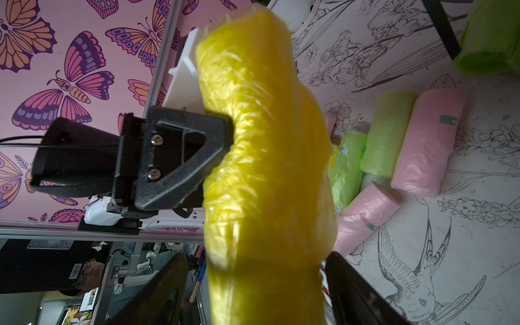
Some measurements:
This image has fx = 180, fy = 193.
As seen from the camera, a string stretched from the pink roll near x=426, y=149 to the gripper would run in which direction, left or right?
left
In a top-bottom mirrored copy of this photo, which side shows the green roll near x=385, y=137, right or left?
right
